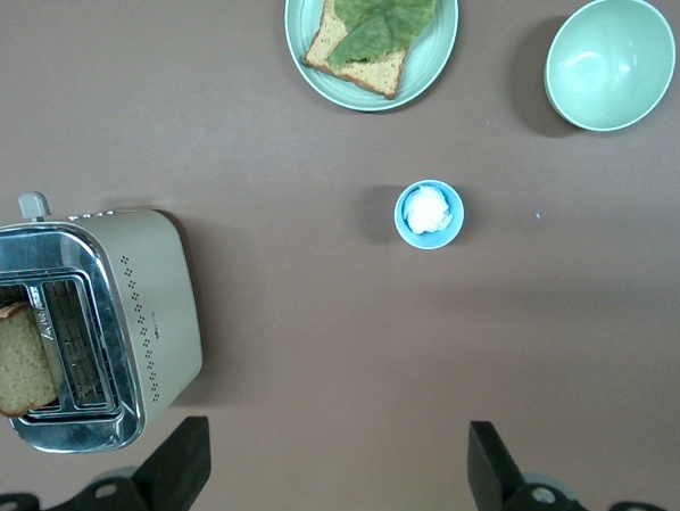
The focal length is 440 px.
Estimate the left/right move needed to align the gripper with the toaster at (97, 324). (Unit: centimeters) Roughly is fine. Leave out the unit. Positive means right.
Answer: -27
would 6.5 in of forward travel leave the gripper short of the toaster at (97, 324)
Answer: yes
